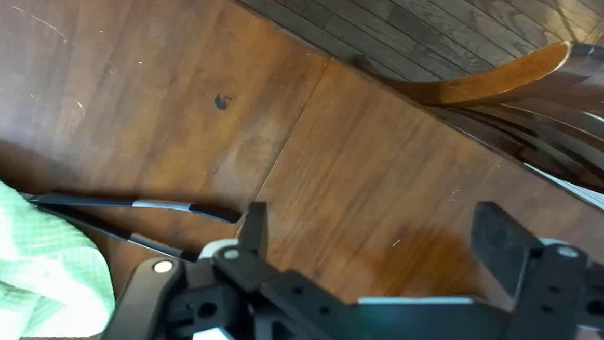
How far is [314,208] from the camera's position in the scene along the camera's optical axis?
547 millimetres

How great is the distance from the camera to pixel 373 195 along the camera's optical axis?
1.787ft

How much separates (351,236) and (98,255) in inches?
14.55

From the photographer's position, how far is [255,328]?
0.328ft

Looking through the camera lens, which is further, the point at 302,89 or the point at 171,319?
the point at 302,89

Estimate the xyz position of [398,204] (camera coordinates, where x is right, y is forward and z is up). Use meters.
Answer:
(0.139, 0.551, -0.049)

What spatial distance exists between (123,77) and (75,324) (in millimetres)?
391

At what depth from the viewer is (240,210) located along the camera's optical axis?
0.544 meters

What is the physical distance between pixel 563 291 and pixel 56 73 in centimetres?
54.9

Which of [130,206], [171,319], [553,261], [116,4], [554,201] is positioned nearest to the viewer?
[171,319]

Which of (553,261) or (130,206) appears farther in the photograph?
(130,206)

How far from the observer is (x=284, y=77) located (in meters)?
0.483

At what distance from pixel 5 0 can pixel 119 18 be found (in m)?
0.129

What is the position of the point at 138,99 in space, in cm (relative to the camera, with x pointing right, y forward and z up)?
(-20.8, 48.6, 9.0)

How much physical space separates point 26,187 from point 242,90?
329mm

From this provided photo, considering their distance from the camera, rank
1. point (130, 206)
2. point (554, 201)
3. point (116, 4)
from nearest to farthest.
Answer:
point (116, 4) < point (130, 206) < point (554, 201)

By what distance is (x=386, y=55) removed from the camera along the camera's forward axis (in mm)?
1423

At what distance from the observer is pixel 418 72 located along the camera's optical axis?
4.750ft

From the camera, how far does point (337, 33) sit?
139.0 cm

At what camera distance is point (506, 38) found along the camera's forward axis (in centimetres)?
142.4

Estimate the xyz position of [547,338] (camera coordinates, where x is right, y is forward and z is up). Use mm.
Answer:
(47, 74, -33)

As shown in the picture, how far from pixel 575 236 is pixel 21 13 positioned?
81.3cm

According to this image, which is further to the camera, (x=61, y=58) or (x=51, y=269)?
(x=51, y=269)
